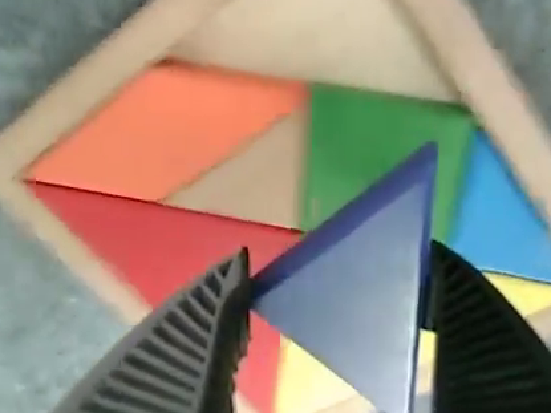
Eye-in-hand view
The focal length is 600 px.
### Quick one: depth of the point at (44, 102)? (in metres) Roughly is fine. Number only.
0.15

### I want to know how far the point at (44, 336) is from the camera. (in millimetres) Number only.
199

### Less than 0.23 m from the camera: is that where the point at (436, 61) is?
Yep

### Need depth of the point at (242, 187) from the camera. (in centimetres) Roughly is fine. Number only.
15

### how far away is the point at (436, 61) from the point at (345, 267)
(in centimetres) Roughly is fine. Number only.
5

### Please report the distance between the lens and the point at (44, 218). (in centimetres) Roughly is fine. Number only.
17

